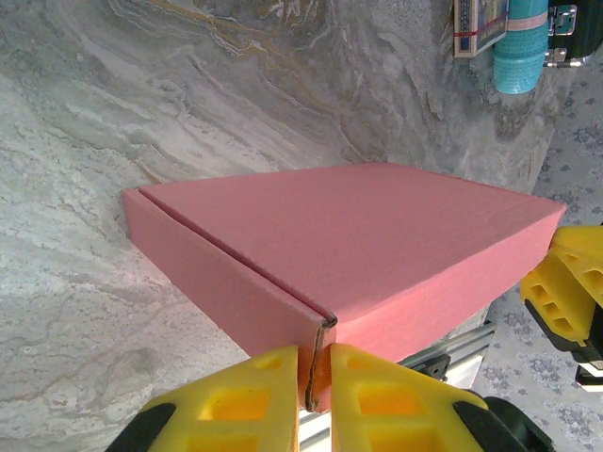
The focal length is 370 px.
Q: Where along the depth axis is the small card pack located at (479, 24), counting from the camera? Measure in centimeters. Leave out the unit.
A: 29.5
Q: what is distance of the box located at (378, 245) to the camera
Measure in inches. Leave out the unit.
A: 5.1
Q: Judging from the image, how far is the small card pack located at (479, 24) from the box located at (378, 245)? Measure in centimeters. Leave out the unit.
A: 26.3
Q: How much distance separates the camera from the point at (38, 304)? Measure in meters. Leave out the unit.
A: 0.160
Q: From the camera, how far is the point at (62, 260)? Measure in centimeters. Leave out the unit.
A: 16.1
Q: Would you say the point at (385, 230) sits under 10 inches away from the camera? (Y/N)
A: Y
